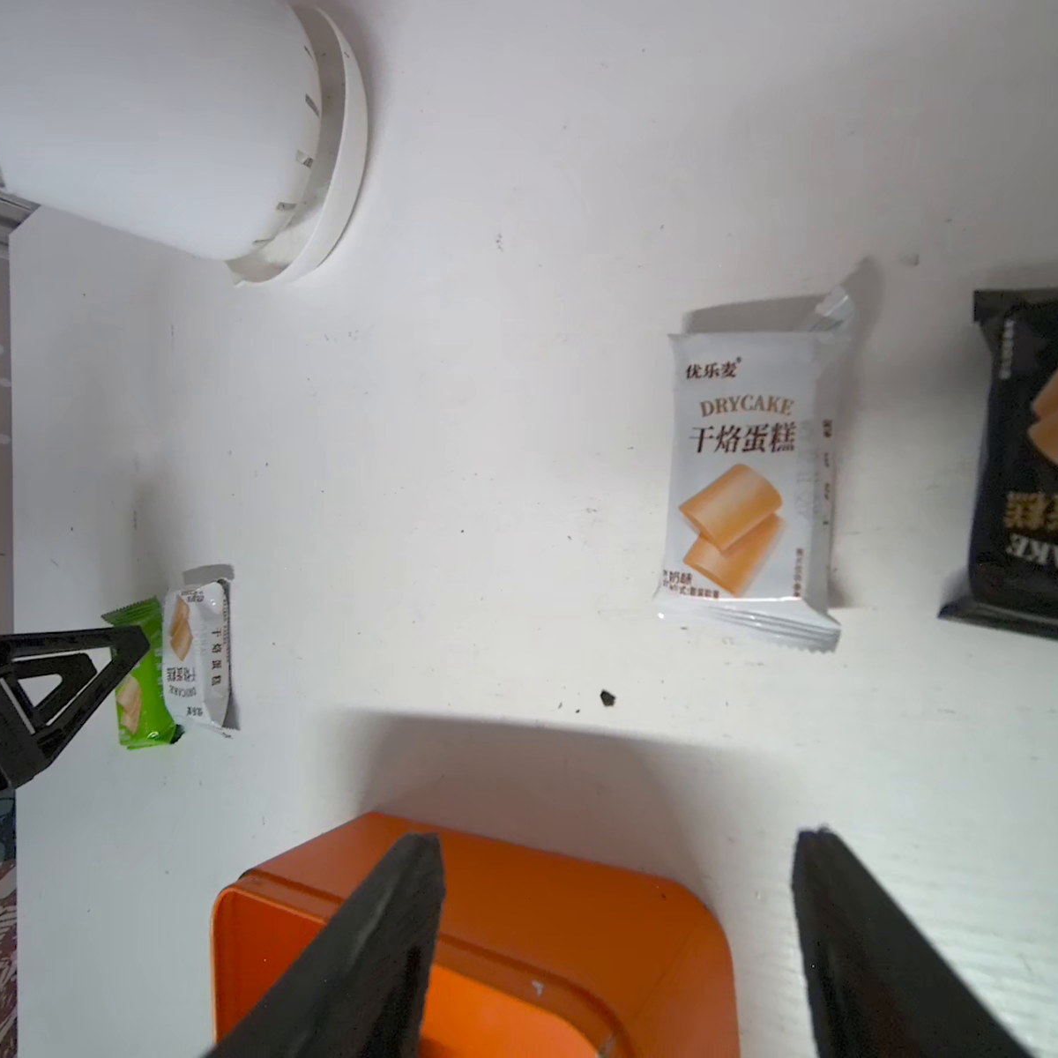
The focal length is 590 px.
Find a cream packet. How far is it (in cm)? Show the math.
Position in the image: (747, 556)
Endpoints: (673, 461), (833, 469)
Apparent size = √((833 - 673)² + (469 - 461)²) = 160 px
Physical size ≈ 4.4 cm
Depth = focal length × physical size / apparent size = 590 × 4.4 / 160 = 16.2 cm
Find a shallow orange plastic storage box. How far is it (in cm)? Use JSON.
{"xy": [583, 960], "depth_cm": 15.8}
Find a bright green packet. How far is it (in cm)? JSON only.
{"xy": [142, 714], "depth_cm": 34.3}
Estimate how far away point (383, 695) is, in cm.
26.0
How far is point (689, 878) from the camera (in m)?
0.187
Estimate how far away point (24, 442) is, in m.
0.483
